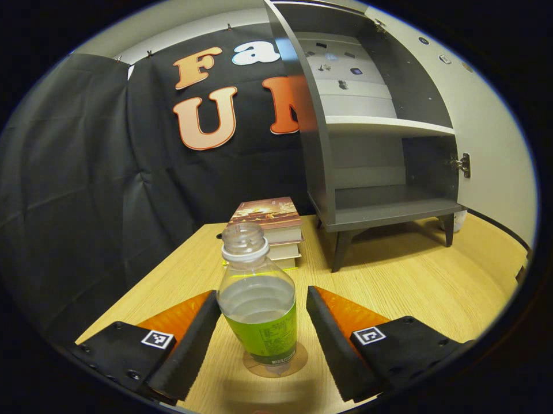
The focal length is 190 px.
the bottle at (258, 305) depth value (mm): 113
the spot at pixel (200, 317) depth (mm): 92
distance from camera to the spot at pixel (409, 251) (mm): 389
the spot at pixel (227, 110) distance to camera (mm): 665
